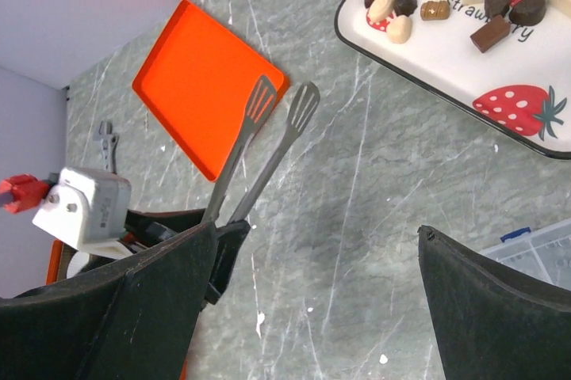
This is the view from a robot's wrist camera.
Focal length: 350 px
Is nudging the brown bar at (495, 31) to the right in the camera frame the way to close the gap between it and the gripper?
No.

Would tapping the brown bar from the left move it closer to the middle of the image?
No.

